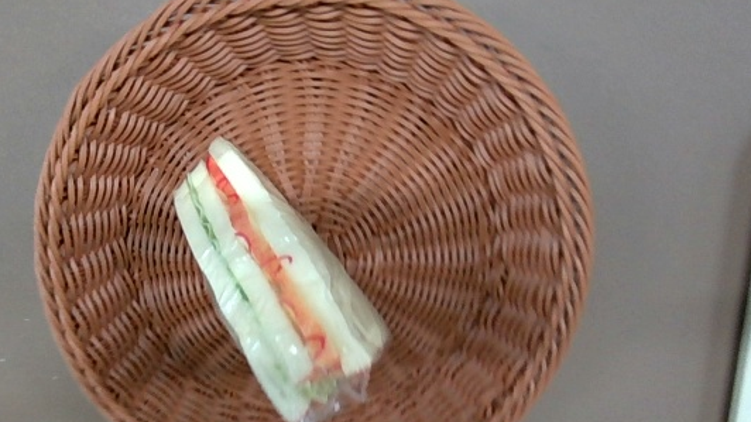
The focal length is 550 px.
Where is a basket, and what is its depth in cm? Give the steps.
Pixel: (475, 222)
Edges: (98, 405), (529, 65)
Apparent size = √((529 − 98)² + (405 − 65)²) = 549 px
Real size ≈ 29.0 cm
Depth = focal length × real size ÷ apparent size = 550 × 29.0 ÷ 549 = 29.1 cm
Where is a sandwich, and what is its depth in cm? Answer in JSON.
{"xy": [275, 273], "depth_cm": 24.9}
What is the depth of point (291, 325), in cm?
23.6
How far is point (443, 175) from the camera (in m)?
0.313
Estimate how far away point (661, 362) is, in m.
0.360
